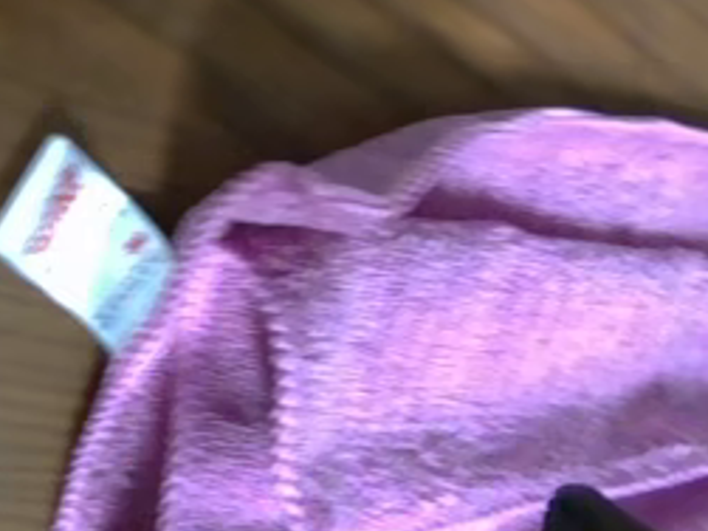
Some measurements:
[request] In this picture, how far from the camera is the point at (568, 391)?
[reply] 22.1 centimetres
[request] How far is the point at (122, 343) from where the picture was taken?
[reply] 16.1 centimetres
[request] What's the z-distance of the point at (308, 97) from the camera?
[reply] 17.3 centimetres
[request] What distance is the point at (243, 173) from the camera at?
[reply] 16.9 centimetres
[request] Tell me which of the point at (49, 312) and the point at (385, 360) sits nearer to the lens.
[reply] The point at (49, 312)
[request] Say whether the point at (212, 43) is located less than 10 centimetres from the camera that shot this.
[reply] No
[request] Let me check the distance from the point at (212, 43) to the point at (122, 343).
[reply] 5.6 centimetres
